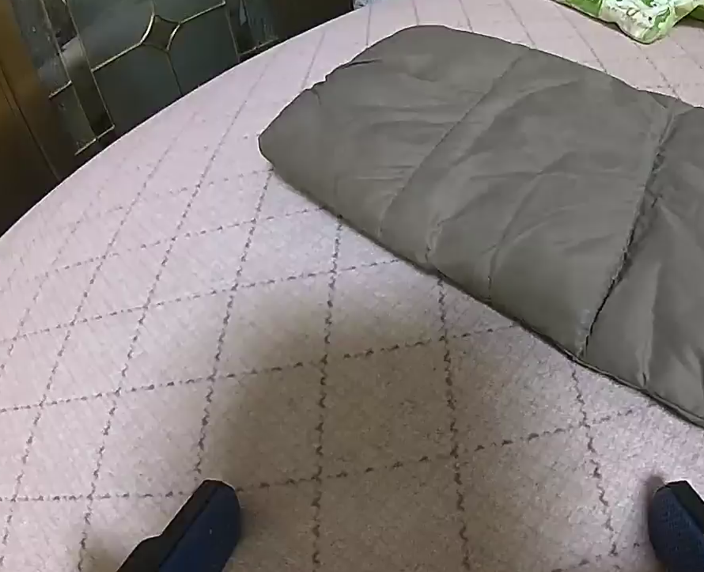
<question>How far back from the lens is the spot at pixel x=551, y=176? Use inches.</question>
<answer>5.7 inches.</answer>
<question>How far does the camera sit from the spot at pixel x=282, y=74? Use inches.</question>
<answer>11.4 inches.</answer>
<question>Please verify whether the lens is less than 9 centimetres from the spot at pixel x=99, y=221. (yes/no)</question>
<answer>No.</answer>
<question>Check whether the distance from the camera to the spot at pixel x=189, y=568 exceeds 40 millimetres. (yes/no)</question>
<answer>Yes.</answer>
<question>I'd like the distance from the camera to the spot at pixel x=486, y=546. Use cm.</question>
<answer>9.0 centimetres.</answer>
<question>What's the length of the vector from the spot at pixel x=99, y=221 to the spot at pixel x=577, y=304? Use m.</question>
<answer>0.212 metres.</answer>
